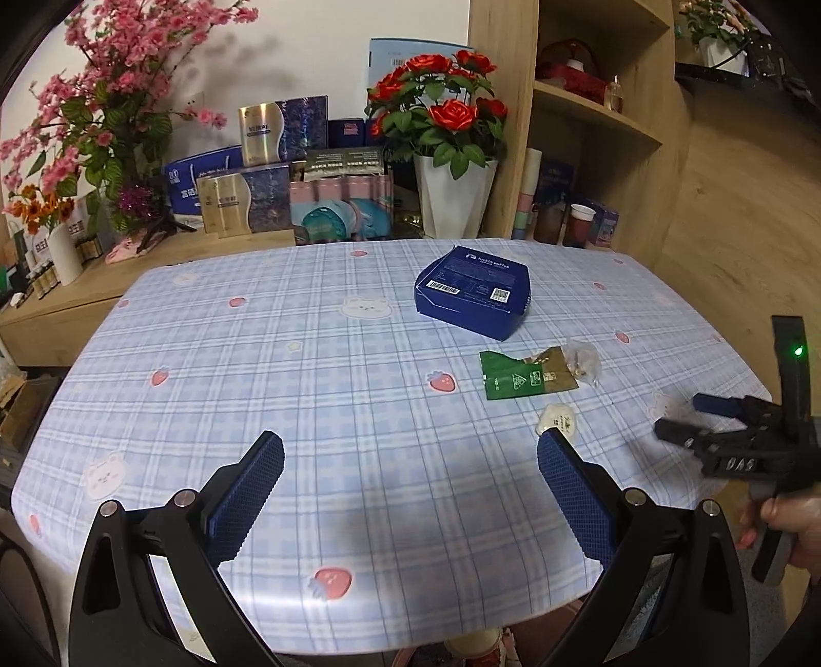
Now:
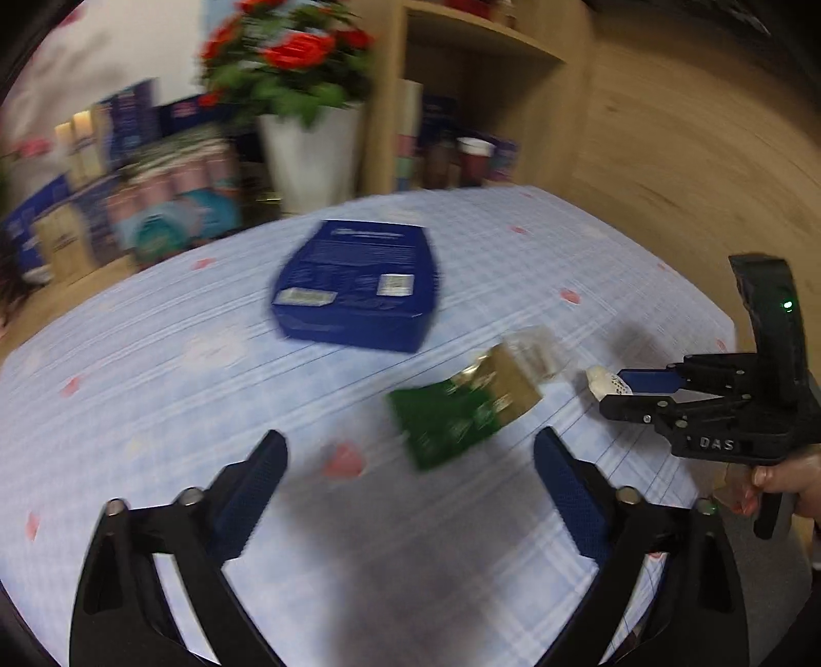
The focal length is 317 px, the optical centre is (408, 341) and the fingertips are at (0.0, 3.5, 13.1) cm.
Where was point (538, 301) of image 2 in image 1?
[595, 334]
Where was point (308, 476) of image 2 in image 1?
[417, 386]
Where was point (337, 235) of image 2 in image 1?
[467, 257]
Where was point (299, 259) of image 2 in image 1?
[440, 266]
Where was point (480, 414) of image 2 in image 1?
[533, 377]
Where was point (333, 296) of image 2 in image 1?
[458, 291]
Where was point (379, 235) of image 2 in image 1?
[495, 264]
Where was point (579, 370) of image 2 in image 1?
[611, 381]
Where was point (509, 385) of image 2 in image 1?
[556, 368]
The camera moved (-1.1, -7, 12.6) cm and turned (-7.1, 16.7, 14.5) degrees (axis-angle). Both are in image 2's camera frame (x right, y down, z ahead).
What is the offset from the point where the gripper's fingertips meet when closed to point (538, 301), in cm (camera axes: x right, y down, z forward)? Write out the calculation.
Same point in image 1: (595, 334)
Lens distortion: too large to triangulate
Depth ≈ 31.4 cm
Right of the camera ≈ 13.7 cm
Down from the camera ≈ -4.2 cm
From the fingertips = (right, down, depth) - fingertips = (13.7, -4.2, 31.4) - (0.0, 3.5, 13.1) = (13.7, -7.7, 18.3) cm
Between the fingers? no
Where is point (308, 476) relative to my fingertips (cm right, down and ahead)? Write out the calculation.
Same point in image 1: (417, 386)
Lens distortion: too large to triangulate
Depth ≈ 17.3 cm
Right of the camera ≈ -6.1 cm
Down from the camera ≈ 8.2 cm
From the fingertips = (right, down, depth) - fingertips = (-6.1, 8.2, 17.3) - (0.0, 3.5, 13.1) = (-6.1, 4.7, 4.2) cm
Between the fingers? no
